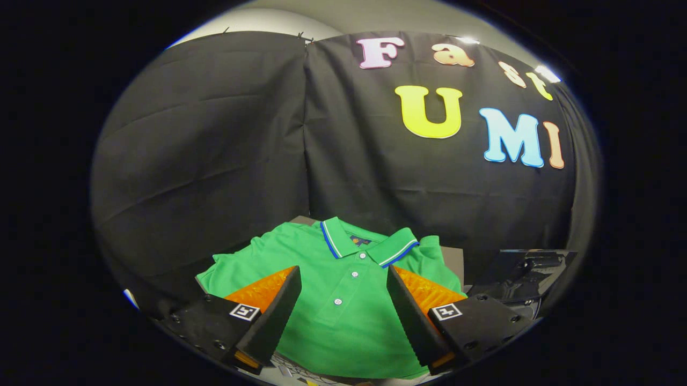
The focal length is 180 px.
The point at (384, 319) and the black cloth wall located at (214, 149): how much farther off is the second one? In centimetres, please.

39 centimeters

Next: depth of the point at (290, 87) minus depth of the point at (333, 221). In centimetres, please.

36 centimeters

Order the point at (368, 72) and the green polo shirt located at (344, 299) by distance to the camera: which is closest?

the green polo shirt located at (344, 299)

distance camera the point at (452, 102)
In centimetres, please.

60 centimeters

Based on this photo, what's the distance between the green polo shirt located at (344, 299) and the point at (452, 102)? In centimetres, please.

95 centimeters

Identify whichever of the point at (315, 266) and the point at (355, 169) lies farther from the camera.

the point at (355, 169)

